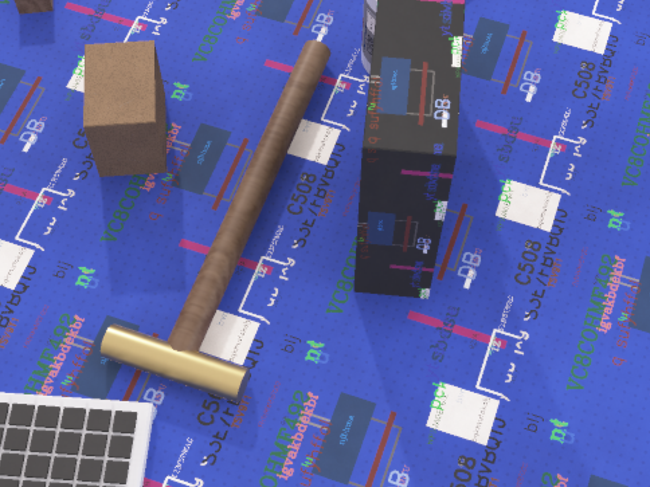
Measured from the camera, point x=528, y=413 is 0.814 m away.
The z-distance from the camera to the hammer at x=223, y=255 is 0.850 m.
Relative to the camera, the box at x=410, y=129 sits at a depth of 0.694 m.
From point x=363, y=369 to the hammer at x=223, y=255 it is 0.140 m.
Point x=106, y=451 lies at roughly 0.784 m from the camera.
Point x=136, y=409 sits 0.800 m from the camera.
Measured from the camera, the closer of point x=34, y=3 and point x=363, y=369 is point x=363, y=369.
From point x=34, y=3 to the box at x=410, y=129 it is 0.455 m.
